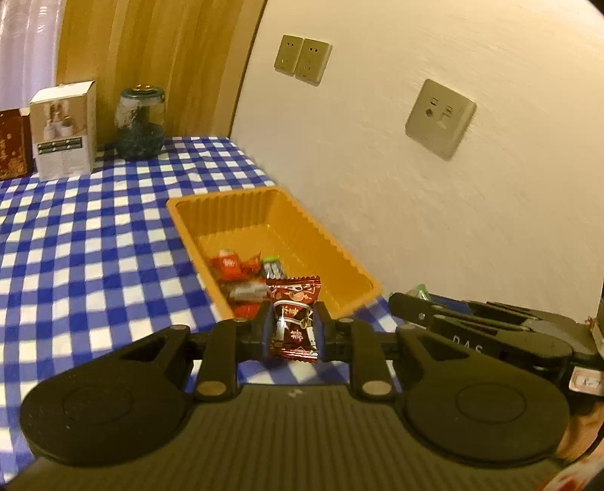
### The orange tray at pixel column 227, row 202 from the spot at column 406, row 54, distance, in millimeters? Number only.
374

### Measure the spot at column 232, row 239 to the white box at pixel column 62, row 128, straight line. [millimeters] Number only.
425

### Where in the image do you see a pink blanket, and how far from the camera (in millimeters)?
Not in this picture

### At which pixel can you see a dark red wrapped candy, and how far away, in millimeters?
column 295, row 319, 148 mm

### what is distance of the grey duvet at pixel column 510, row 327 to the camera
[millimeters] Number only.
Not in view

